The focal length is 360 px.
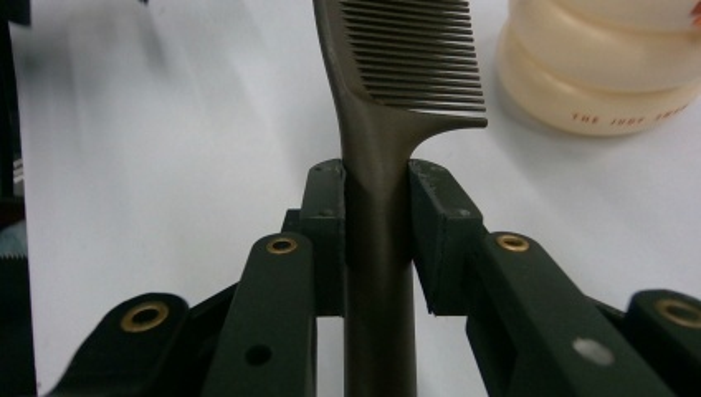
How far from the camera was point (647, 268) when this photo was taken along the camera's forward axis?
0.16m

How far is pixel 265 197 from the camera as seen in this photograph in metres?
0.21

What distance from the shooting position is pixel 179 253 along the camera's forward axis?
203mm

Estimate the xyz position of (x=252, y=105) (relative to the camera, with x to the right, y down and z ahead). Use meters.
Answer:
(-0.067, -0.064, 0.246)

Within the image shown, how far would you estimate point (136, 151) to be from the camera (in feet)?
0.80

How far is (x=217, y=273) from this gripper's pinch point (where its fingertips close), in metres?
0.12

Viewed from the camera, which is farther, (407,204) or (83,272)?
(83,272)

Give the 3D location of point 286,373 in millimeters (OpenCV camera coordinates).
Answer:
(-8, 22, 45)

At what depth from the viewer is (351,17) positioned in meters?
0.10

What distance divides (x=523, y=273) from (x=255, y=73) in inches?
9.58

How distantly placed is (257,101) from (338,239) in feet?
0.64

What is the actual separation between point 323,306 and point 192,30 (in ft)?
0.97

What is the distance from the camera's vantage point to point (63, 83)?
0.948ft

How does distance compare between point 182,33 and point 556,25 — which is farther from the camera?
point 182,33

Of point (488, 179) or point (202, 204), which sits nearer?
point (488, 179)

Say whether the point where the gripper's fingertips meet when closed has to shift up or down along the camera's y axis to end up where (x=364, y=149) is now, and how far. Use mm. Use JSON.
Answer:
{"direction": "up", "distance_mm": 19}

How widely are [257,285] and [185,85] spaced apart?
0.824 ft

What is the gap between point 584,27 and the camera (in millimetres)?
145

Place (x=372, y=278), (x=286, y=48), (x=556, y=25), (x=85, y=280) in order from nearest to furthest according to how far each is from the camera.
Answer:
(x=372, y=278)
(x=556, y=25)
(x=85, y=280)
(x=286, y=48)

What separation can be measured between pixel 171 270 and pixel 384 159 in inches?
6.23

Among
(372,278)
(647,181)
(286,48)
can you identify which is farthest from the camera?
(286,48)

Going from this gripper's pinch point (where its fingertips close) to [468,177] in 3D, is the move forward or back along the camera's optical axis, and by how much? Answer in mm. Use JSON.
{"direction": "forward", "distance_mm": 83}

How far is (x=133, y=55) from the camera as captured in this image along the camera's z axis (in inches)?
11.47

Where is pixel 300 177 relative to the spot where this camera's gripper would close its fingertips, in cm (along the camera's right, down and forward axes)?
(-3.8, -1.9, 10.1)

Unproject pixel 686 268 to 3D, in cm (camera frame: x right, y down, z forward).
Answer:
(15.0, 3.2, 15.9)

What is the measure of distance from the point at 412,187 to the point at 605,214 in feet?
0.45

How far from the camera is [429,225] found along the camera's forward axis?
81 millimetres
